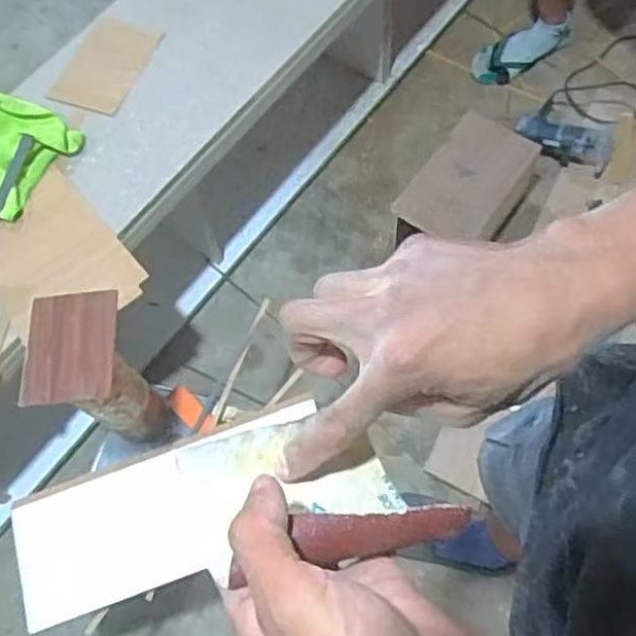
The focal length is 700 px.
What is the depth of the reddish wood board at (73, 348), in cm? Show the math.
Edge pixels: (68, 294), (68, 403)
Real size ≈ 13.2 cm
Size in the image = 403 − 294 = 109 px
Depth = focal length × real size ÷ size in the image = 700 × 13.2 ÷ 109 = 84.8 cm
